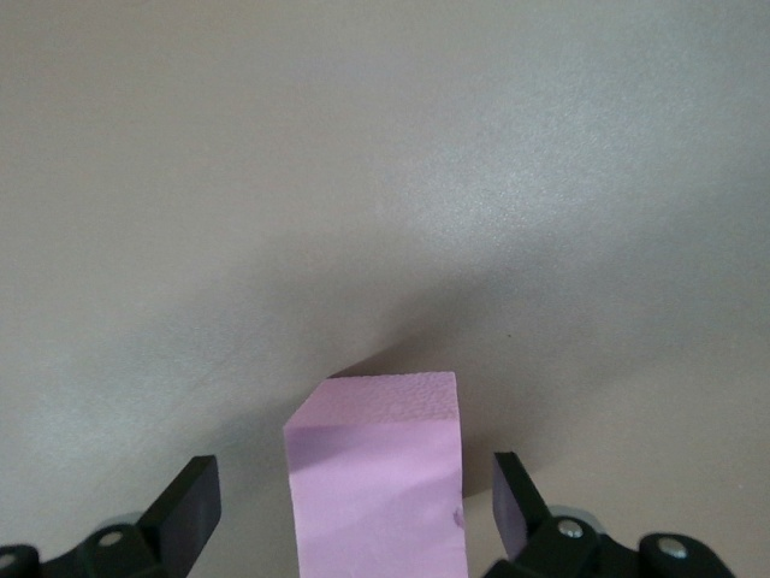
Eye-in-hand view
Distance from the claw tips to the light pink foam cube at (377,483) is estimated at 0.7 in.
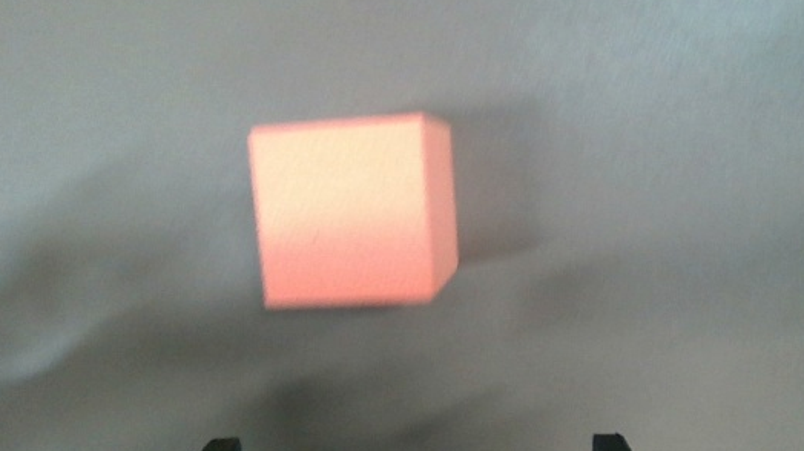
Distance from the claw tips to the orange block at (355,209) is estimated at 3.0 in.
